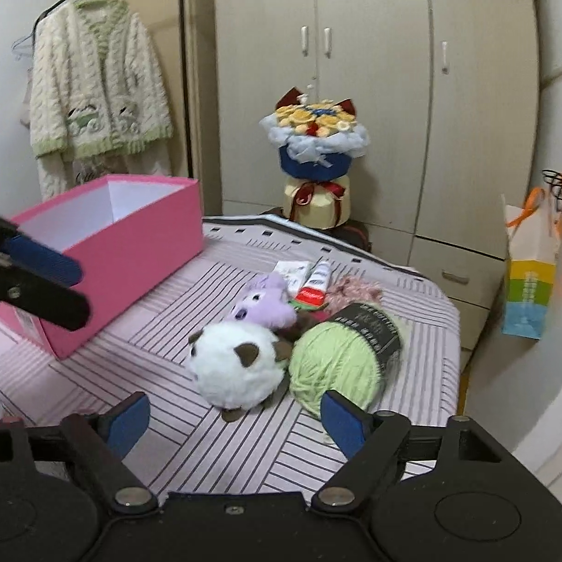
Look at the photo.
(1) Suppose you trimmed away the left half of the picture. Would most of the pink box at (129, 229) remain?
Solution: no
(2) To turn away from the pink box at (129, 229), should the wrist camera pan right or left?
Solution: right
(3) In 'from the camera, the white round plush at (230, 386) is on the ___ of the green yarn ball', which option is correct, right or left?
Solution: left
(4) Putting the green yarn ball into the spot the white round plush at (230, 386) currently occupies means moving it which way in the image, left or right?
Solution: left
